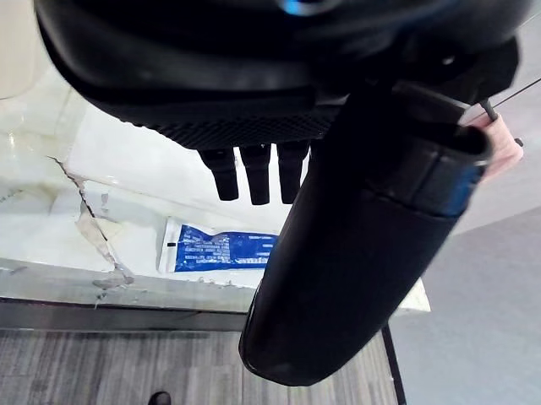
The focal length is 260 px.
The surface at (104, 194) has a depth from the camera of 22.2 centimeters.
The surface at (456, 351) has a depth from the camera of 138.1 centimeters.
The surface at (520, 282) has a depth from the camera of 120.9 centimeters.
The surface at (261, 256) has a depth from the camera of 30.2 centimeters.
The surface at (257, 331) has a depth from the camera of 6.7 centimeters.
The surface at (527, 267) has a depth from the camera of 119.7 centimeters.
